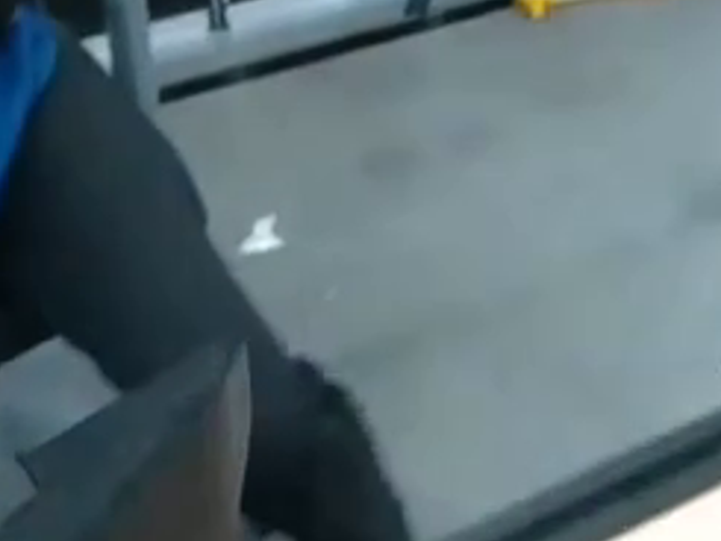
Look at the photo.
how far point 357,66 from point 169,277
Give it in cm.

Around 135.6 cm, point to point.

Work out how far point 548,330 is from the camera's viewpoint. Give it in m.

Looks like 1.392 m.

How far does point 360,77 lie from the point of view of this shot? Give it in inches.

I'd say 77.5 in.

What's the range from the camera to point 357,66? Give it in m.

Estimated at 2.011 m.

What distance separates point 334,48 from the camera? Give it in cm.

About 208.6 cm.

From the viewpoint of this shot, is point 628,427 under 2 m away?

yes

